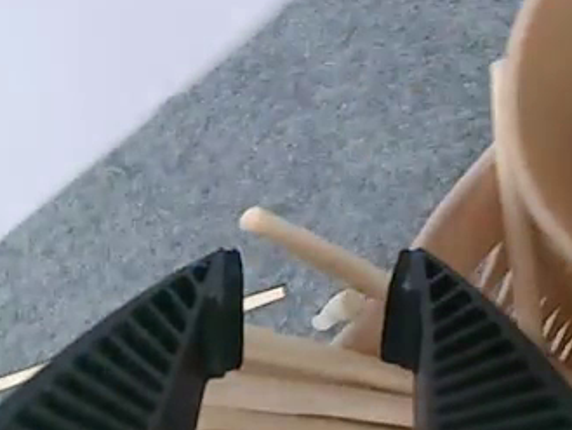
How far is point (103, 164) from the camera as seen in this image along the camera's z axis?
42.8cm

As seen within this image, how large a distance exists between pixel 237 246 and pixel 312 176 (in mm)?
49

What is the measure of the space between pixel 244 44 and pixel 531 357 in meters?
0.33

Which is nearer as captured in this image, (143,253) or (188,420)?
(188,420)

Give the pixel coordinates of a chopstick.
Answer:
(291, 239)

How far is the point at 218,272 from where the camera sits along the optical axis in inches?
4.79

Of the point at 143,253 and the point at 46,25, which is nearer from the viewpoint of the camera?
the point at 46,25

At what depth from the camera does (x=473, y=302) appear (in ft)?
0.38

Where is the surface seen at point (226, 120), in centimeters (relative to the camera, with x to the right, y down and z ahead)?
(-3.1, -4.9, 40.6)

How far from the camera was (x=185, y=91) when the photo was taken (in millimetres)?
412

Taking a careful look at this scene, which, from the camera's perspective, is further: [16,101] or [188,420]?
[16,101]

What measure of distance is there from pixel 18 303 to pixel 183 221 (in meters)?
0.11

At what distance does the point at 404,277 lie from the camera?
0.12 m

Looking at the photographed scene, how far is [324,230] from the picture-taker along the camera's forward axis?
0.35 metres

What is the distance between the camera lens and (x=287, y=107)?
389 millimetres

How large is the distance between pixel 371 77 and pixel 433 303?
26.5cm

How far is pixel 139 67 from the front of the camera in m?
0.39

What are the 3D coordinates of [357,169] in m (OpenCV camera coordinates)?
(0.033, -0.021, 0.356)
